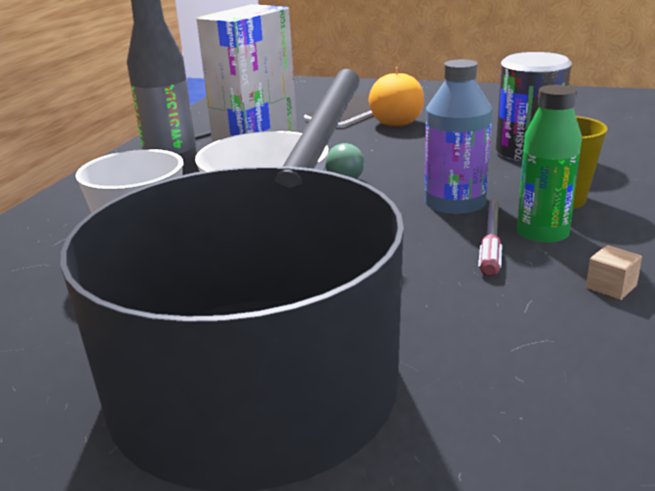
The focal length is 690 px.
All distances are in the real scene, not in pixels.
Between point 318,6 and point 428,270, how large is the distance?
2.655 ft

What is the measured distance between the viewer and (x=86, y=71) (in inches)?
40.47

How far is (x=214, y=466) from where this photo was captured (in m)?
0.370

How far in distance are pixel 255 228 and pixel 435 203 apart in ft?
0.770

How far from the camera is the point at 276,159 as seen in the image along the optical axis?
784 mm

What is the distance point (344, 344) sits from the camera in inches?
14.12

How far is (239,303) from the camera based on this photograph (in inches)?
21.45

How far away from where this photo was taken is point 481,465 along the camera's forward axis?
0.390 metres

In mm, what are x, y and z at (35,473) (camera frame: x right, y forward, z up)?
(-169, 398, -132)

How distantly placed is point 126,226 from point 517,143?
48.0cm

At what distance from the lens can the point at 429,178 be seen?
2.245 ft

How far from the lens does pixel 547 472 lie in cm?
38.3

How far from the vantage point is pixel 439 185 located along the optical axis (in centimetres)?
67.6

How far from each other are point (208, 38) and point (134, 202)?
1.295 feet

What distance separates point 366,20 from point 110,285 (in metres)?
0.907

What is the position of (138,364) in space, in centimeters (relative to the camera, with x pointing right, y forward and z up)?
(-9.5, 34.8, -6.0)

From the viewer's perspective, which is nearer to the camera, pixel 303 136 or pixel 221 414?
pixel 221 414

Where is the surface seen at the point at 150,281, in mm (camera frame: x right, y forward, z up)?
(-127, 497, -26)

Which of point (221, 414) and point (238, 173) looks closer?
point (221, 414)

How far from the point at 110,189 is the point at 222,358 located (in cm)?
28.0
